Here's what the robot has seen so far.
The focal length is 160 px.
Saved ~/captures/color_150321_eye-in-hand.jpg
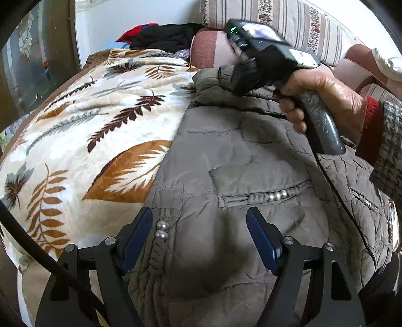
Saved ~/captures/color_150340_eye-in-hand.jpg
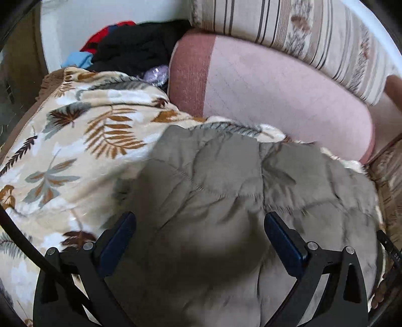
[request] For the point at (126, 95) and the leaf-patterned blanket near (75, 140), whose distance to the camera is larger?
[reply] Seen from the camera, of the point at (126, 95) and the leaf-patterned blanket near (75, 140) the further one is the point at (126, 95).
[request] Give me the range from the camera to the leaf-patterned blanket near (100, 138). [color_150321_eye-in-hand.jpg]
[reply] The leaf-patterned blanket near (100, 138) sits 0.231 metres from the camera.
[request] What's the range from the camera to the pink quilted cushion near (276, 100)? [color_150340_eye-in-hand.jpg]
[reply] The photo places the pink quilted cushion near (276, 100) at a depth of 0.309 metres.
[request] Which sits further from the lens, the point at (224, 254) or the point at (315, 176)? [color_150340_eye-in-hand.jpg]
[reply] Of the point at (315, 176) and the point at (224, 254), the one with the larger depth is the point at (315, 176).
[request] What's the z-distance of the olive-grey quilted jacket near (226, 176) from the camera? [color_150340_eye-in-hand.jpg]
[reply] The camera is separated from the olive-grey quilted jacket near (226, 176) by 0.148 metres.
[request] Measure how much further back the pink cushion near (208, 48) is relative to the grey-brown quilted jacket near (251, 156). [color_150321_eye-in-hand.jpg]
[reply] The depth of the pink cushion near (208, 48) minus the depth of the grey-brown quilted jacket near (251, 156) comes out to 0.289 metres.
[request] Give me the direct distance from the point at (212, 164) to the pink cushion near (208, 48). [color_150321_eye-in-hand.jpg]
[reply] The vector from the point at (212, 164) to the pink cushion near (208, 48) has a length of 0.574 metres.
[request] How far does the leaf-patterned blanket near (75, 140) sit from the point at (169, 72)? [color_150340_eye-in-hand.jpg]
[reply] The distance from the point at (169, 72) to the leaf-patterned blanket near (75, 140) is 0.287 metres.
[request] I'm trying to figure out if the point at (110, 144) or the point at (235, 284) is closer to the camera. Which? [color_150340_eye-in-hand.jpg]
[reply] Of the point at (110, 144) and the point at (235, 284), the shallower in depth is the point at (235, 284).
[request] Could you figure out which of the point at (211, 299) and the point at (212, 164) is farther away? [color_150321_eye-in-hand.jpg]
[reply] Of the pair the point at (211, 299) and the point at (212, 164), the one farther out is the point at (212, 164).
